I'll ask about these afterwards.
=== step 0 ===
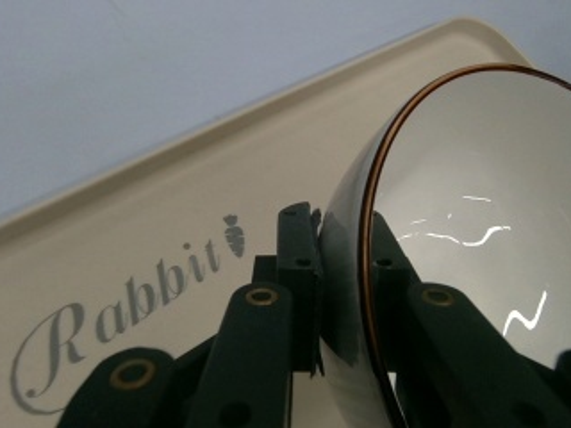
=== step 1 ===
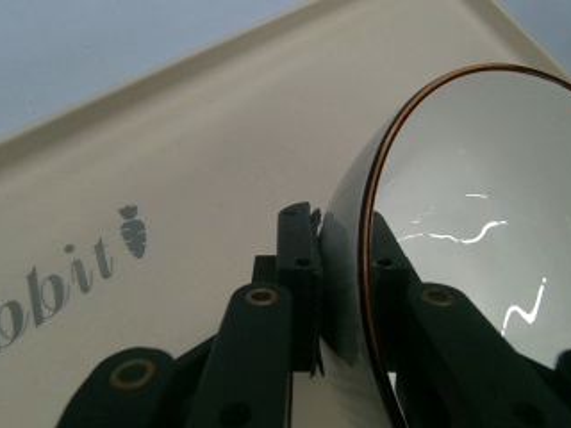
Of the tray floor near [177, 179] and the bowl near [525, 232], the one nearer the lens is the bowl.
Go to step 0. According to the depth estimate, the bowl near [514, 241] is 120 millimeters from the camera.
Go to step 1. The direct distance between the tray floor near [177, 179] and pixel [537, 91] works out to 121 millimeters.
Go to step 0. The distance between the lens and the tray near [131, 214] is 165 millimeters.
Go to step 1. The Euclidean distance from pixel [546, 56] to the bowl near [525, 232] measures 179 millimeters.
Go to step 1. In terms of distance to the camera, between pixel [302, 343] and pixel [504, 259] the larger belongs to pixel [504, 259].
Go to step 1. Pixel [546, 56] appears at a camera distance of 236 millimeters.
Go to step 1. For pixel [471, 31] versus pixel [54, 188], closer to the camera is pixel [54, 188].
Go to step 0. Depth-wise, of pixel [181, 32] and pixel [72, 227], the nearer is pixel [72, 227].
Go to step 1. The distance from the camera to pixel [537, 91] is 98 millimeters.
